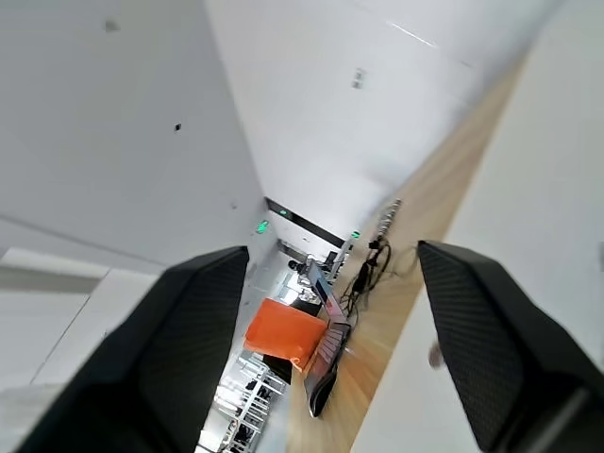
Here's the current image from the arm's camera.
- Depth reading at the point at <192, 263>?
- 7.4 cm
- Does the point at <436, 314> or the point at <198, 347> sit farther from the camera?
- The point at <436, 314>
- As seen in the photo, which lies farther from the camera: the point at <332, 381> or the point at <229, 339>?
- The point at <332, 381>
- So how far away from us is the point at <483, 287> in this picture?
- 6.6 cm
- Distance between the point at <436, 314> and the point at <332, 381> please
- 69.4 cm
